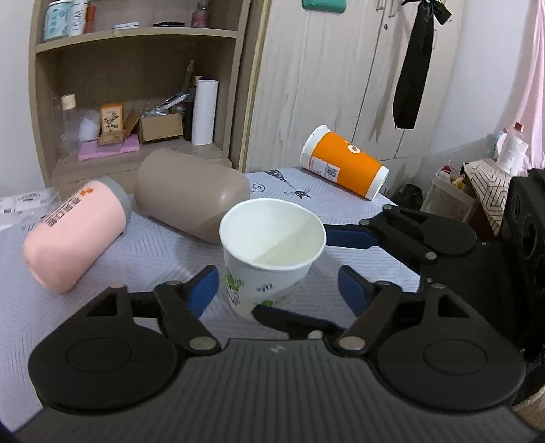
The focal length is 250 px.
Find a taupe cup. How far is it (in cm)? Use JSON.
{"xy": [190, 194], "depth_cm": 21.9}
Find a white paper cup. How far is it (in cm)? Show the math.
Pixel: (269, 251)
Edge pixels: (268, 198), (280, 301)
Apparent size = √((280 - 268)² + (301 - 198)²) = 104 px
Real size ≈ 7.5 cm
Distance = focal length × real size / apparent size = 250 × 7.5 / 104 = 18.0 cm
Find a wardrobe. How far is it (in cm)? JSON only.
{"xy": [323, 68], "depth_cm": 57.5}
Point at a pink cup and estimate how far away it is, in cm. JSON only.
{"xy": [74, 231], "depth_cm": 15.8}
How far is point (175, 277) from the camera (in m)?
0.208
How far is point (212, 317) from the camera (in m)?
0.184
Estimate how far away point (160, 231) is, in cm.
25.0
